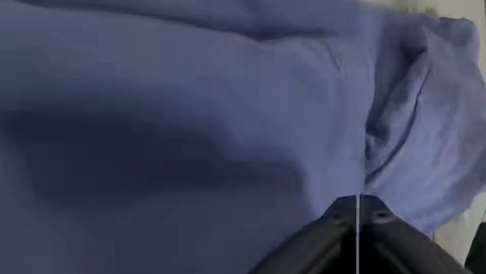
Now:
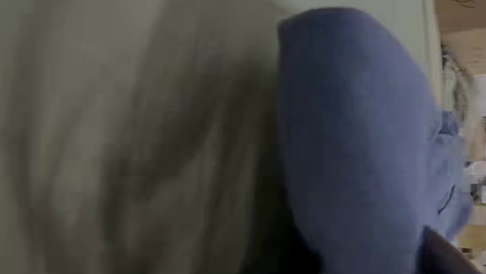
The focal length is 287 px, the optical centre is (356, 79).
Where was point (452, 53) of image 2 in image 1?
out of view
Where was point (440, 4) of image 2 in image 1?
out of view
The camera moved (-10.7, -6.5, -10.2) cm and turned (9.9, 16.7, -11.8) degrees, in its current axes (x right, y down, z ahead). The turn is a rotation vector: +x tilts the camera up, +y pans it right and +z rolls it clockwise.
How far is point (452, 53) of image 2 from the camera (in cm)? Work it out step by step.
Match in image 1: out of view, so can't triangulate
Estimated depth ≈ 95.4 cm
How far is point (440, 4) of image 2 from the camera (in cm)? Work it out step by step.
Match in image 1: out of view, so can't triangulate
Estimated depth ≈ 91.8 cm
